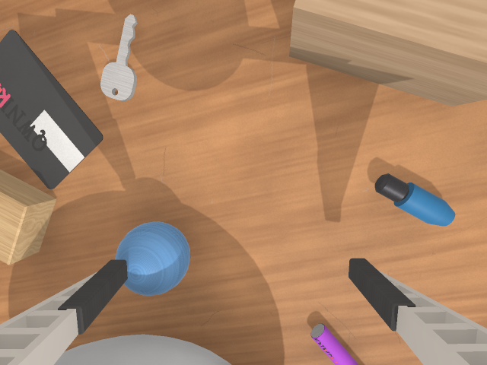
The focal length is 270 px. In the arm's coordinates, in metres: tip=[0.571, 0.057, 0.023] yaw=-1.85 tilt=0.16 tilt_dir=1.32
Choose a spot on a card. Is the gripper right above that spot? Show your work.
Card: pixel (41, 115)
Going straight down, the gripper lands at: (247, 242)
Gap right in the image: about -0.130 m
Gap up in the image: about 0.077 m
Image right, in the arm's axes = (cos(yaw), sin(yaw)) = (cos(-1.85), sin(-1.85)) = (-0.276, -0.961)
Image up, in the arm's axes = (-sin(yaw), cos(yaw)) = (0.961, -0.276)
Move = gap right * image right + gap up * image up = -0.130 * (-0.276, -0.961) + 0.077 * (0.961, -0.276) = (0.110, 0.104) m
New position = tip + move = (0.571, 0.057) + (0.110, 0.104) = (0.681, 0.161) m
Distance to move = sqrt(0.110^2 + 0.104^2) = 0.151 m
Lined up (within 0.02 m)? 0.151 >= 0.02, so no
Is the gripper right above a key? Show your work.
Key: pixel (120, 69)
Going straight down, the gripper lands at: (247, 242)
Gap right in the image: about -0.074 m
Gap up in the image: about 0.102 m
Image right, in the arm's axes = (cos(yaw), sin(yaw)) = (cos(-1.85), sin(-1.85)) = (-0.276, -0.961)
Image up, in the arm's axes = (-sin(yaw), cos(yaw)) = (0.961, -0.276)
Move = gap right * image right + gap up * image up = -0.074 * (-0.276, -0.961) + 0.102 * (0.961, -0.276) = (0.118, 0.043) m
New position = tip + move = (0.571, 0.057) + (0.118, 0.043) = (0.689, 0.100) m
Distance to move = sqrt(0.118^2 + 0.043^2) = 0.126 m
Lined up (within 0.02 m)? 0.126 >= 0.02, so no
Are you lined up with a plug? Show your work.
Plug: pixel (415, 201)
Going straight down, the gripper lands at: (247, 242)
Gap right in the image: about 0.085 m
Gap up in the image: about 0.033 m
Image right, in the arm's axes = (cos(yaw), sin(yaw)) = (cos(-1.85), sin(-1.85)) = (-0.276, -0.961)
Image up, in the arm's axes = (-sin(yaw), cos(yaw)) = (0.961, -0.276)
Move = gap right * image right + gap up * image up = 0.085 * (-0.276, -0.961) + 0.033 * (0.961, -0.276) = (0.008, -0.091) m
New position = tip + move = (0.571, 0.057) + (0.008, -0.091) = (0.579, -0.034) m
Distance to move = sqrt(0.008^2 + (-0.091)^2) = 0.091 m
Lined up (within 0.02 m)? 0.091 >= 0.02, so no
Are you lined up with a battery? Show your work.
Battery: pixel (331, 346)
Going straight down, the gripper lands at: (247, 242)
Gap right in the image: about 0.050 m
Gap up in the image: about -0.055 m
Image right, in the arm's axes = (cos(yaw), sin(yaw)) = (cos(-1.85), sin(-1.85)) = (-0.276, -0.961)
Image up, in the arm's axes = (-sin(yaw), cos(yaw)) = (0.961, -0.276)
Move = gap right * image right + gap up * image up = 0.050 * (-0.276, -0.961) + (-0.055) * (0.961, -0.276) = (-0.067, -0.033) m
New position = tip + move = (0.571, 0.057) + (-0.067, -0.033) = (0.504, 0.024) m
Distance to move = sqrt((-0.067)^2 + (-0.033)^2) = 0.075 m
Lined up (within 0.02 m)? 0.075 >= 0.02, so no
